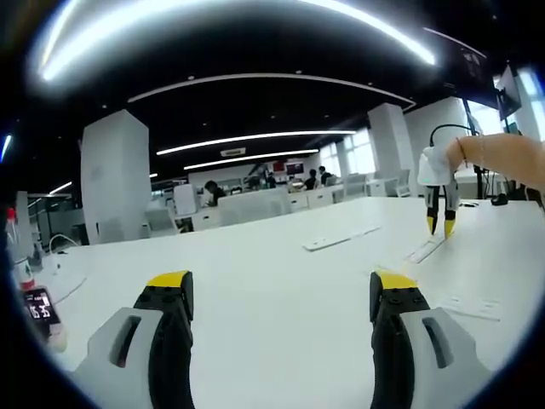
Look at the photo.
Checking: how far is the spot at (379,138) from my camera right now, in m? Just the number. 3.863
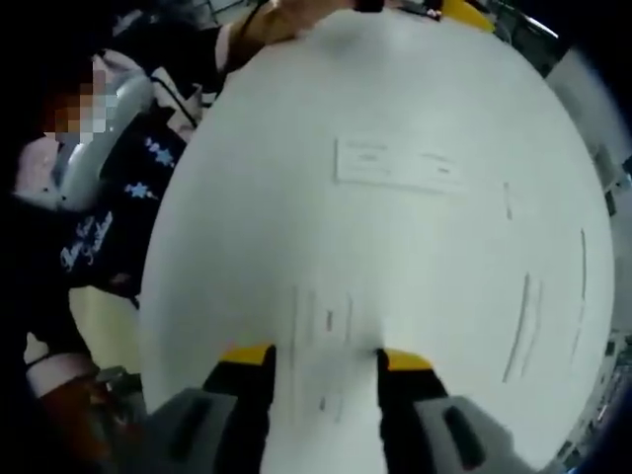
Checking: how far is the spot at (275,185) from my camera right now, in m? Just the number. 0.146
